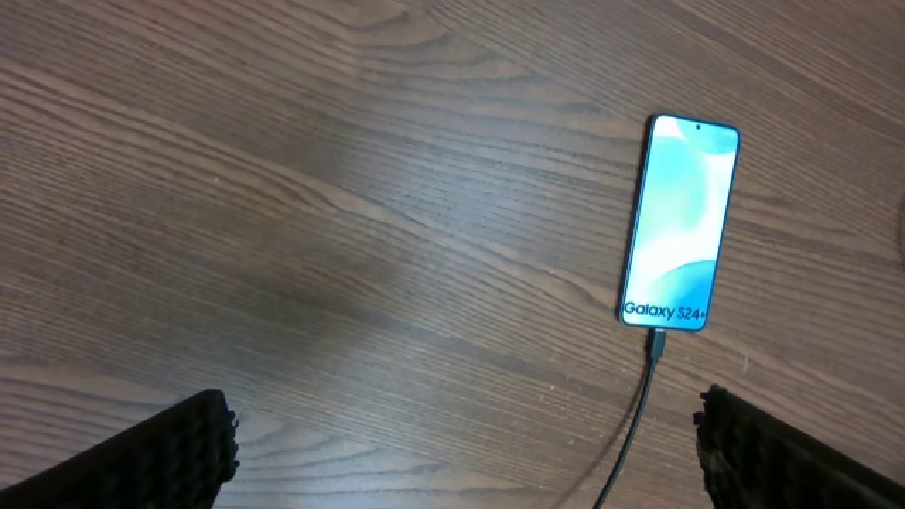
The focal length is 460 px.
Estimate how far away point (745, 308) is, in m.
0.37
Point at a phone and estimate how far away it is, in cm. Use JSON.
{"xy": [680, 224], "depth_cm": 34.2}
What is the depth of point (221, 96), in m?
0.28
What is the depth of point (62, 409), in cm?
28.2
